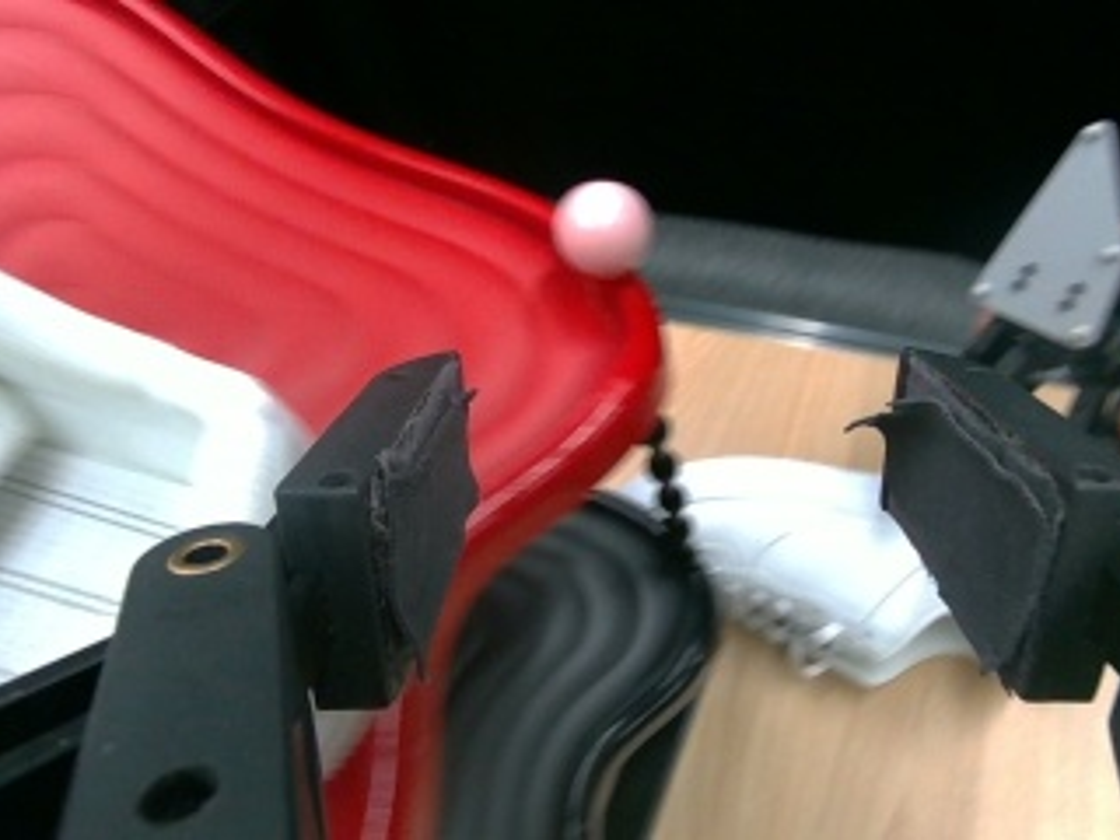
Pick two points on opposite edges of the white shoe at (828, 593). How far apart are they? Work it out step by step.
True span ≈ 15.0 cm
Edges: (754, 455), (877, 683)
Span in pixels = √((877 - 754)² + (683 - 455)²) = 259 px
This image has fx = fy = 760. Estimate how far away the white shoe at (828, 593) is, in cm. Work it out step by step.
Distance from the camera = focal length · true span / span in pixels = 760 · 15.0 / 259 = 44.0 cm
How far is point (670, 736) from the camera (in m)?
0.465
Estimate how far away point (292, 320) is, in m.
0.257
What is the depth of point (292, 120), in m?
0.274
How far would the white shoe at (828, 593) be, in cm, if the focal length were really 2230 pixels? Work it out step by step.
Distance from the camera = focal length · true span / span in pixels = 2230 · 15.0 / 259 = 129.2 cm
